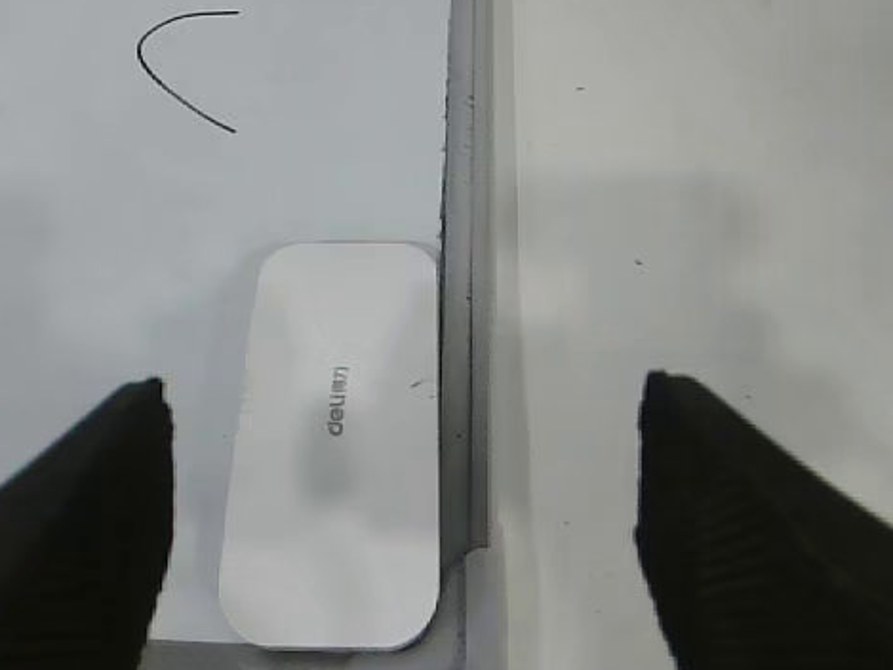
Is the white eraser @ (x=334, y=442) small enough across to fit a 2.6 cm opening?
Answer:
No.
How far from the camera would you say the white eraser @ (x=334, y=442) is?
Answer:
27.2 cm.
From end to end, how long is the white eraser @ (x=334, y=442)?
Answer:
13.0 cm.
